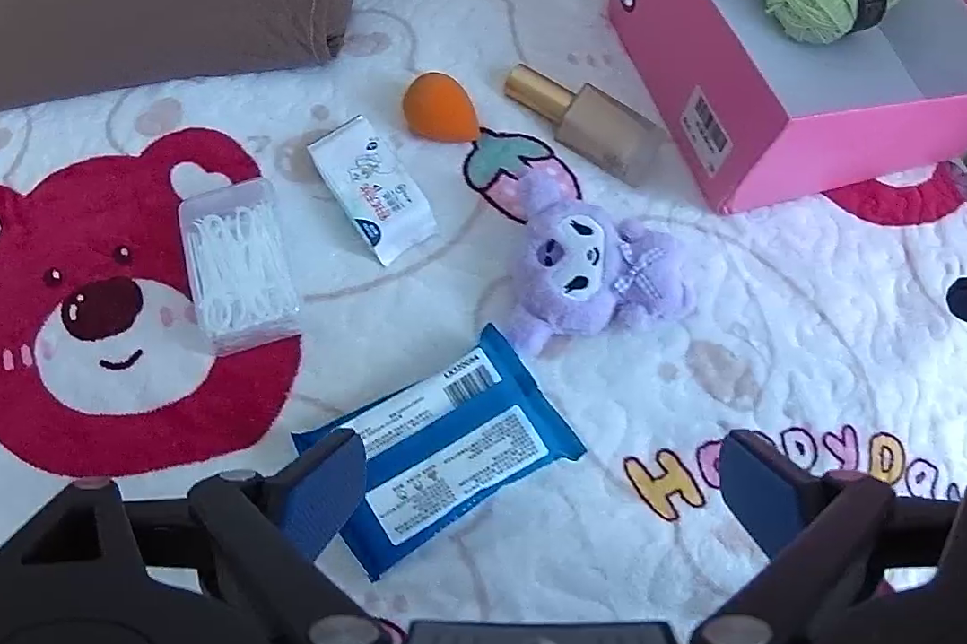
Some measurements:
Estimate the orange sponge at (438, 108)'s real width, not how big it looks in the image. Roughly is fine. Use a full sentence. The width of the orange sponge at (438, 108) is 4 centimetres.
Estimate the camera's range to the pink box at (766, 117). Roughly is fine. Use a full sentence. In this image, the depth of the pink box at (766, 117) is roughly 34 centimetres.
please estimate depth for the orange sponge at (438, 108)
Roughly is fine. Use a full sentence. The distance from the camera to the orange sponge at (438, 108) is 40 centimetres.
